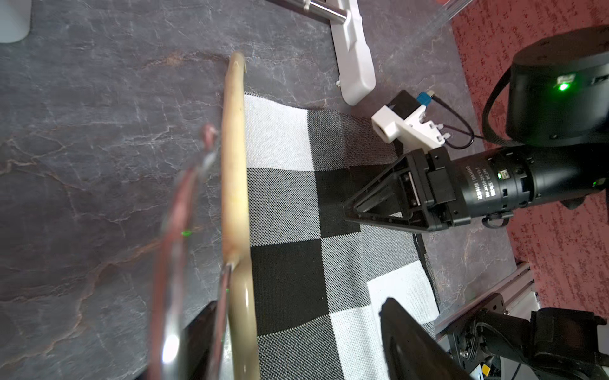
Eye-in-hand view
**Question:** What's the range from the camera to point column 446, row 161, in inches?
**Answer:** The depth is 7.3 in.

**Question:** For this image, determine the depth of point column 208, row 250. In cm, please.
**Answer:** 20.6 cm.

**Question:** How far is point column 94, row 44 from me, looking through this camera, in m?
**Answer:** The camera is 0.195 m from point column 94, row 44.

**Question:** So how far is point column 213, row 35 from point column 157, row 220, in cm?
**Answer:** Just about 20.9 cm.

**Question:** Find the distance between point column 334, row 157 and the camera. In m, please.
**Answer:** It's roughly 0.300 m from the lens.

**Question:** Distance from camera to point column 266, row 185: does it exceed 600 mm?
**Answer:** No

